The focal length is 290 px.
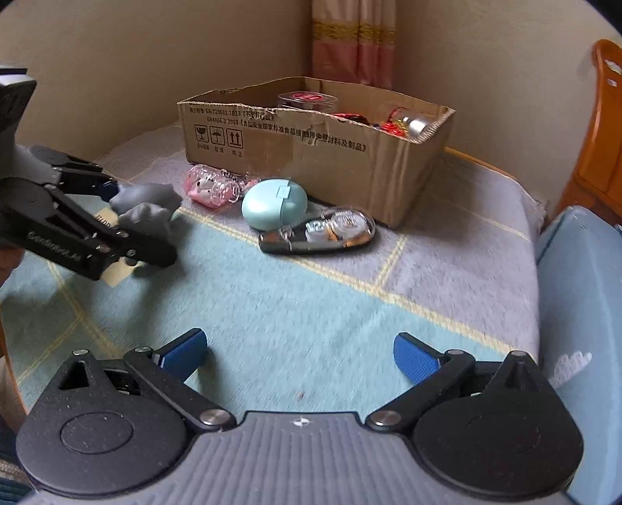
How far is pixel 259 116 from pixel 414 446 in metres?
0.246

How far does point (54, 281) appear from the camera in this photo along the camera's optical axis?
0.177m

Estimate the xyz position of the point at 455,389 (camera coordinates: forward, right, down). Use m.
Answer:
(0.072, 0.046, 0.036)

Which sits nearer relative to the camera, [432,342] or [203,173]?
[432,342]

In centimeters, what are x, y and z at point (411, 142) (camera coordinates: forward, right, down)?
(17.0, 7.3, -8.2)

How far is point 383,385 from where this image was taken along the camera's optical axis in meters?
0.136

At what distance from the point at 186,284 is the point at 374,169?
0.154m

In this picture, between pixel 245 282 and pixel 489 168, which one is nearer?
pixel 245 282

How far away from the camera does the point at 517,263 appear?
20.4 centimetres

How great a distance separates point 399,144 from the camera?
0.176 metres

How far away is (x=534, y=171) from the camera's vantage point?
0.752m

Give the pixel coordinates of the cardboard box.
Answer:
[350,163]

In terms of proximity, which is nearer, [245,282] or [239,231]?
[245,282]

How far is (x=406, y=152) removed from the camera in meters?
0.176

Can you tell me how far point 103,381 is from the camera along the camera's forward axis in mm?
64

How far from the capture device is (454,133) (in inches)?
34.41

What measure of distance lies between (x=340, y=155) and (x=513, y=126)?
96.5cm

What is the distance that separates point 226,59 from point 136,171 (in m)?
0.406
